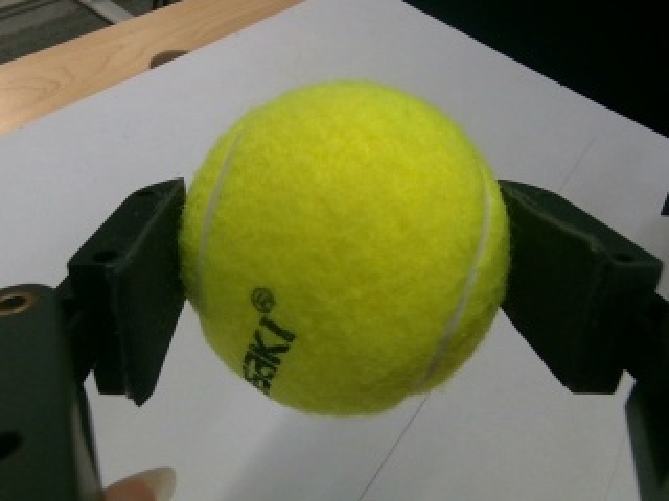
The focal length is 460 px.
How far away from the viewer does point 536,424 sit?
9.35 inches

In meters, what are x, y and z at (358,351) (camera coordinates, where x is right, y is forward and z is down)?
(0.003, 0.065, 0.014)

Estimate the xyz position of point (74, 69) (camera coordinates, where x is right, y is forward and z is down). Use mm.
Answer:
(-218, 365, -151)

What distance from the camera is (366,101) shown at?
6.9 cm

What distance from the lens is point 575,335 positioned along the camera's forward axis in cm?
8.1

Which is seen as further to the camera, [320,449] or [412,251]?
[320,449]

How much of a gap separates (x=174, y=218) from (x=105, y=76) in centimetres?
34.9

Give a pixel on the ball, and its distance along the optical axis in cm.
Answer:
(345,245), 6.1 cm

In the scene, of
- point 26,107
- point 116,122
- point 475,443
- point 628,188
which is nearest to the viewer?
point 475,443

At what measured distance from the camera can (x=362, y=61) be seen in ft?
1.36

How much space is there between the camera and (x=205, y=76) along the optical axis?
353 millimetres

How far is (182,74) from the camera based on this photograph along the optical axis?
0.35 metres

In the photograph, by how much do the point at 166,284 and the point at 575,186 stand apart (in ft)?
1.19

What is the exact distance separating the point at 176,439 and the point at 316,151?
17.7 centimetres

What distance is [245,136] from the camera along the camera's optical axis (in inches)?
2.71

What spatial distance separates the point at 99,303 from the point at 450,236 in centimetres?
5.5

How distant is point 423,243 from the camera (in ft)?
0.21

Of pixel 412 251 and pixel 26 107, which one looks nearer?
pixel 412 251
